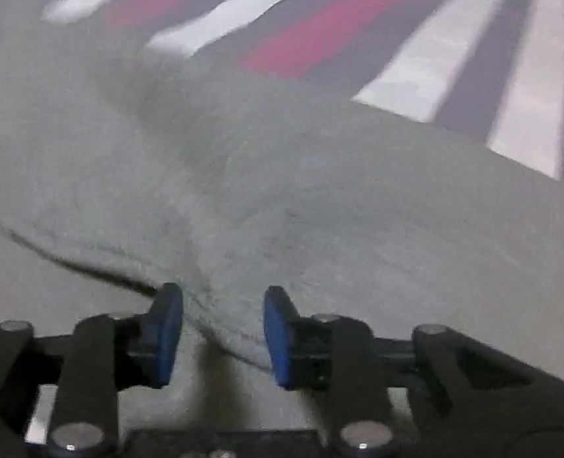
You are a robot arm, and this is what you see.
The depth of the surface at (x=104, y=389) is 7 cm.
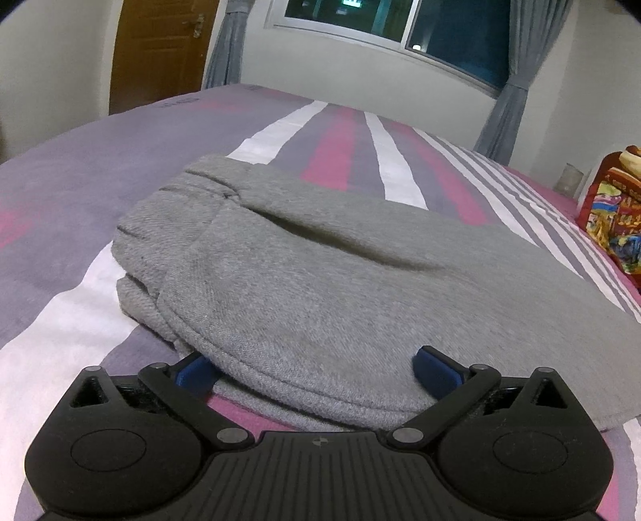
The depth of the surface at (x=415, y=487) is 5 cm.
